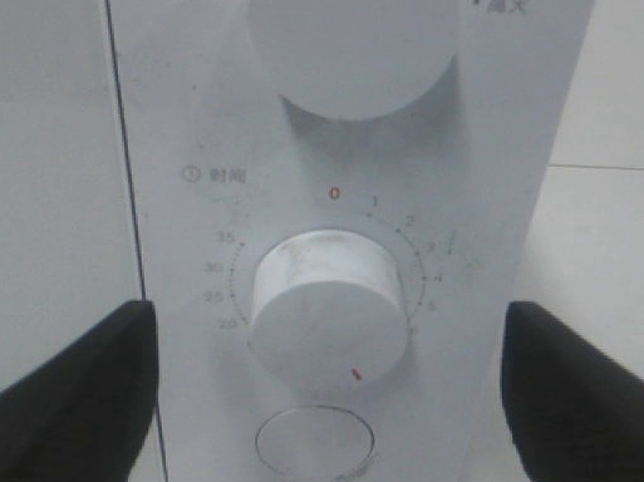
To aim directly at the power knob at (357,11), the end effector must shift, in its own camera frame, up.
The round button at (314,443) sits 0.085 m from the gripper's fingertips.
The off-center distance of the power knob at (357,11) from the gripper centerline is 0.004 m right.
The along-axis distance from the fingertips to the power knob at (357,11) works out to 0.007 m.
